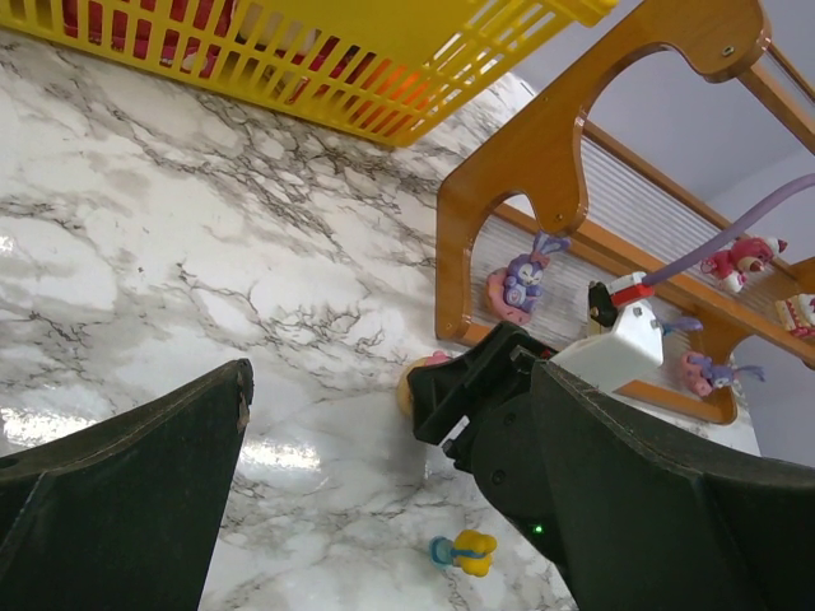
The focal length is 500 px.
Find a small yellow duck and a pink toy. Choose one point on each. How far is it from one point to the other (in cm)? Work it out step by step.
Small yellow duck: at (471, 550), depth ≈ 35.5 cm
Pink toy: at (751, 253), depth ≈ 46.3 cm
Difference across the image ≈ 35.7 cm
Depth difference = 46.3 - 35.5 = 10.8 cm
Total distance = √(difference across the image² + depth difference²) = √(35.7² + 10.8²) = 37.3 cm
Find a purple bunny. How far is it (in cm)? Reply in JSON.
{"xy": [525, 270], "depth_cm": 48.4}
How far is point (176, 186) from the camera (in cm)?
37.7
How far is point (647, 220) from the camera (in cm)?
47.2
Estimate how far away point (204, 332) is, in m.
0.350
